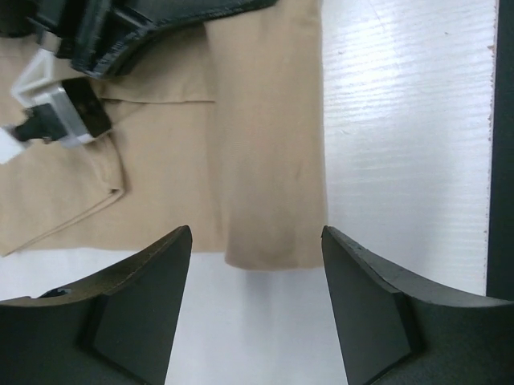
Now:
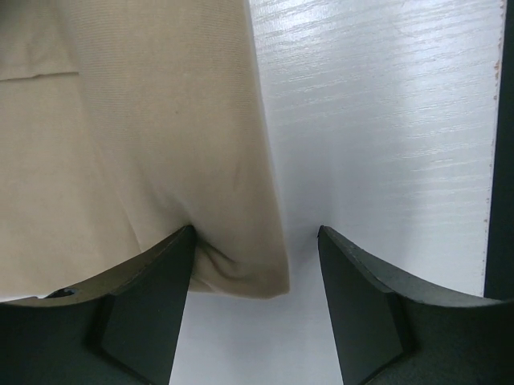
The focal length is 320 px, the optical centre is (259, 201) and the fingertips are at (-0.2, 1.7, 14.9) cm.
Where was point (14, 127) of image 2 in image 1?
[162, 132]
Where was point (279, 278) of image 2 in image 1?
[317, 254]
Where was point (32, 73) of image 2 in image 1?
[182, 100]
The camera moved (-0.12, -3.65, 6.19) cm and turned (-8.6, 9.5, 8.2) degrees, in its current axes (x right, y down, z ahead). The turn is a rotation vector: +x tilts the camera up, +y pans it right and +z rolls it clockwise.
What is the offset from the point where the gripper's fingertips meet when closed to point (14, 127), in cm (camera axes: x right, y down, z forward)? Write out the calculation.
Match in image 1: (162, 132)
Lens distortion: small
With the camera's turn undone = (162, 132) rotated by (8.6, -9.5, -8.2) degrees = (81, 93)
Parallax in x = 81 - 14 = 67 px
Pixels from centre = 81 - 259 = -178 px
Depth = (focal length * move right - pixels from centre * move ahead) / parallax = (320 * (-0.12) - (-178) * 6.19) / 67 = (-38.4 - (-1101.82)) / 67 = 1063.42 / 67 = 15.9 cm
Right of the camera: about -12.4 cm
Down from the camera: about -3.8 cm
Offset = (right, down, depth) - fingertips = (-12.4, -3.8, 15.9) - (-0.2, 1.7, 14.9) = (-12.2, -5.5, 1.0) cm
Would the fingertips close on that exact spot? no
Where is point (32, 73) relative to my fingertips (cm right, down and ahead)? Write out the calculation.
Match in image 1: (182, 100)
Lens distortion: small
With the camera's turn undone = (182, 100) rotated by (8.6, -9.5, -8.2) degrees = (97, 54)
Parallax in x = 97 - 32 = 65 px
Pixels from centre = 97 - 259 = -162 px
Depth = (focal length * move right - pixels from centre * move ahead) / parallax = (320 * (-0.12) - (-162) * 6.19) / 65 = (-38.4 - (-1002.78)) / 65 = 964.38 / 65 = 14.8 cm
Right of the camera: about -10.7 cm
Down from the camera: about -6.1 cm
Offset = (right, down, depth) - fingertips = (-10.7, -6.1, 14.8) - (-0.2, 1.7, 14.9) = (-10.5, -7.8, -0.1) cm
Would the fingertips close on that exact spot? no
